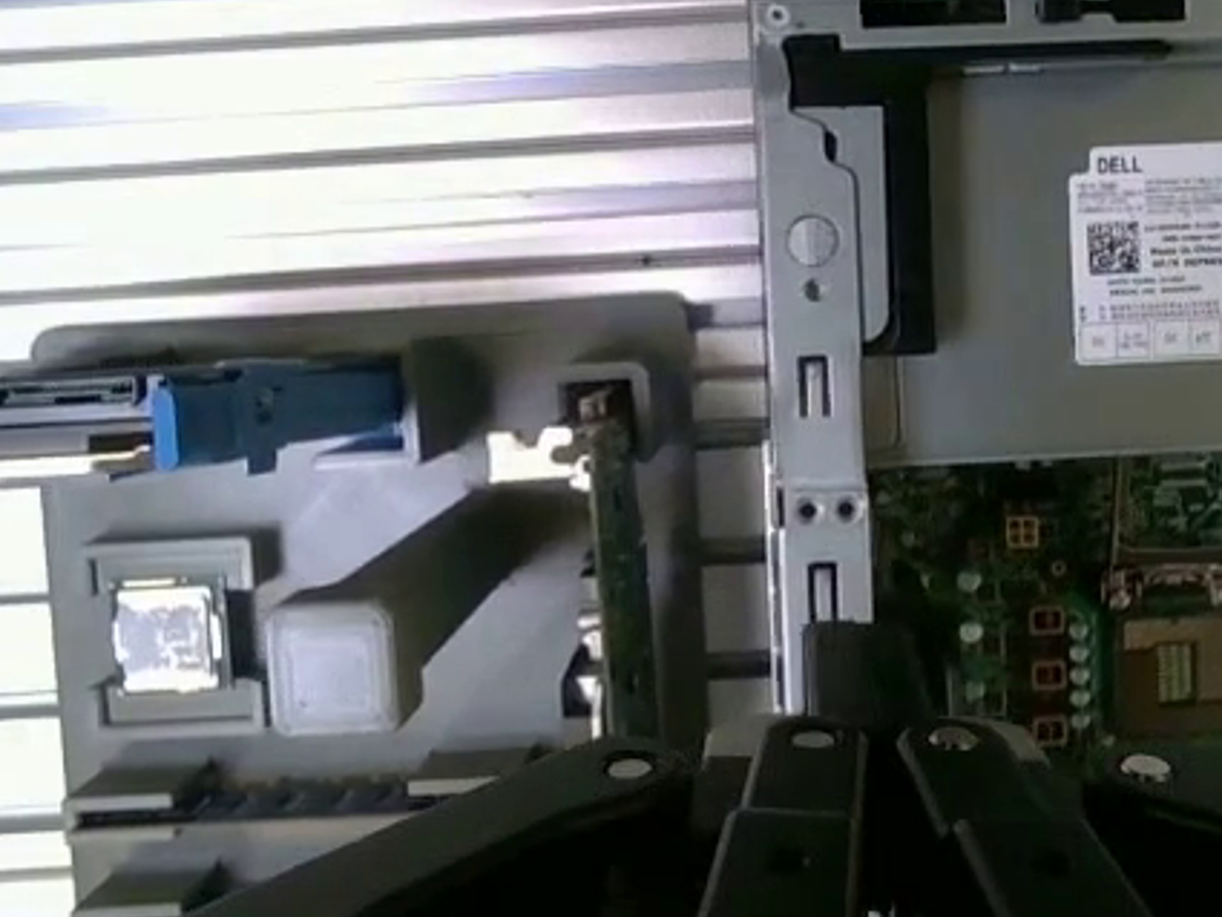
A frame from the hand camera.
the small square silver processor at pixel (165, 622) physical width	0.036 m
